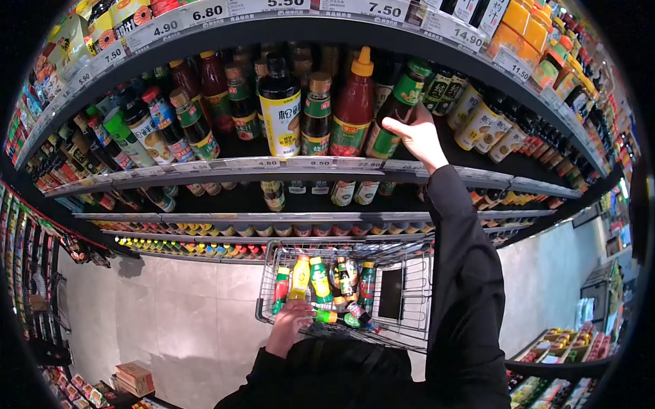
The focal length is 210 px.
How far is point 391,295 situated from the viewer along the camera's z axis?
82.1cm

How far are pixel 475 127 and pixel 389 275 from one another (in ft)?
2.261

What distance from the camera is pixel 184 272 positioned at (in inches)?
51.29

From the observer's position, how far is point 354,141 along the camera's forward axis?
365 millimetres

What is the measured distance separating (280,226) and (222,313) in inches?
36.38

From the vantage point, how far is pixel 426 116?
1.002 ft

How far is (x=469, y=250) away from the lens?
27.6 centimetres

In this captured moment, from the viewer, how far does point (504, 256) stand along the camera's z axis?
1.438 meters

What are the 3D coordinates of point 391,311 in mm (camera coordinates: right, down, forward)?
(276, 454, 792)

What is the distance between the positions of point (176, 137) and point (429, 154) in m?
0.461

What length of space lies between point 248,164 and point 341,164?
18.7cm

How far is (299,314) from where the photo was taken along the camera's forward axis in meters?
0.439

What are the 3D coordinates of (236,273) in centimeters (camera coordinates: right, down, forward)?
(-65.8, 49.7, 138.1)

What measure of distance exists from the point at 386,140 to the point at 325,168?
0.449 ft

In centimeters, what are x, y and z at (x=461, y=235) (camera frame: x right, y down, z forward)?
(21.1, 4.8, 28.4)

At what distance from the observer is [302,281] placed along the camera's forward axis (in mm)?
933

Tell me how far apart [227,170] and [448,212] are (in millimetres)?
436

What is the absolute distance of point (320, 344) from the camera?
509 millimetres
